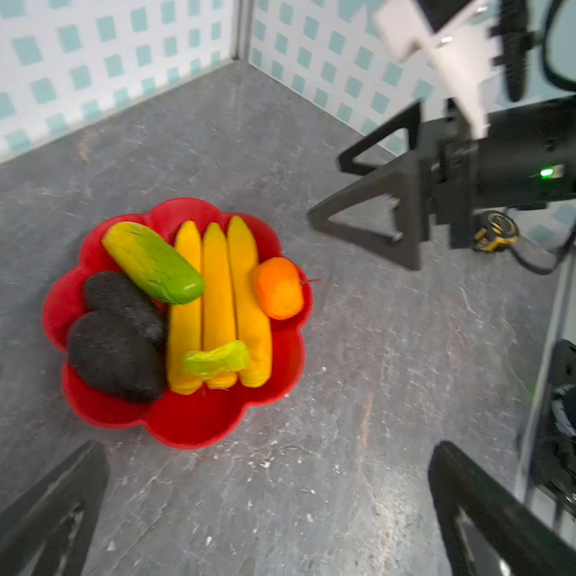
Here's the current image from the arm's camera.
[request] how much distance between gripper fingers and the yellow-green oblong fruit
[1] 136 millimetres
[2] 242 millimetres
[reply] 2
[request] Which way is the red fruit bowl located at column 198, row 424 from the fingertips, left or right, and how far?
[1] 54 millimetres left
[2] 54 millimetres right
[reply] 1
[request] Check whether the orange sits less than 400 millimetres away from the jaw tips.
[1] No
[2] Yes
[reply] 2
